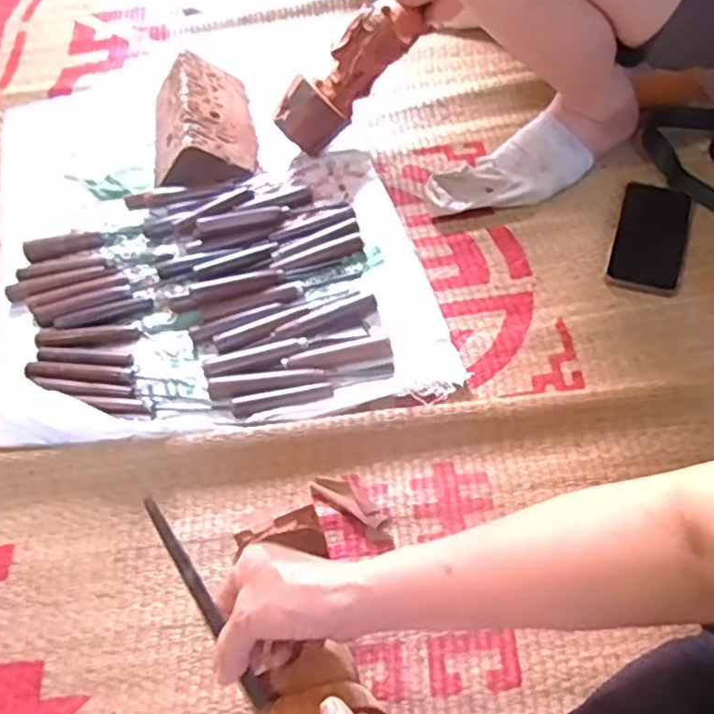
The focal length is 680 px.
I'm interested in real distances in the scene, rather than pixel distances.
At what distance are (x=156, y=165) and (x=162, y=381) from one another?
0.325m

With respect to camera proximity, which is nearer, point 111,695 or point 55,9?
point 111,695

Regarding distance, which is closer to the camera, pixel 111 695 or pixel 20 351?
pixel 111 695

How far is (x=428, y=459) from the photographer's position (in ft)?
2.115

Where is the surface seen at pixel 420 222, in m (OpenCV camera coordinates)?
(0.075, -0.159, 0.800)

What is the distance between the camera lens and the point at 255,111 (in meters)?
0.944

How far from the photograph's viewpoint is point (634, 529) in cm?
34.1

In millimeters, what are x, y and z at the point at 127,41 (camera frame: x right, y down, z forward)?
(-356, -492, 1059)

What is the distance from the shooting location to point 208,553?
2.018 ft

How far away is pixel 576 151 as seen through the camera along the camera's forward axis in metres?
0.802

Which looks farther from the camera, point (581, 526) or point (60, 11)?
point (60, 11)

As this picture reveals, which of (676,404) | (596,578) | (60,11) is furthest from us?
(60,11)

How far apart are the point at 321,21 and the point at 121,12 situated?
344 mm

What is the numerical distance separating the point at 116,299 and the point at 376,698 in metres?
0.499

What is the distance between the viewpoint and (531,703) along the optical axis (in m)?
0.521

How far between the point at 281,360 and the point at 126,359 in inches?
6.66

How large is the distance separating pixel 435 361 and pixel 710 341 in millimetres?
278

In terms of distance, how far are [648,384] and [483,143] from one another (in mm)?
393

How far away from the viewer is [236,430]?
65.2 centimetres

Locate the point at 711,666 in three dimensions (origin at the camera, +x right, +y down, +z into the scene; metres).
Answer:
(0.200, 0.174, 0.380)

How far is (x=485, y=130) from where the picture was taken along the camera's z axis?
878mm

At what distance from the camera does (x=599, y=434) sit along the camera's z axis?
2.068 ft

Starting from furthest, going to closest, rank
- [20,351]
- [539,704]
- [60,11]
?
1. [60,11]
2. [20,351]
3. [539,704]
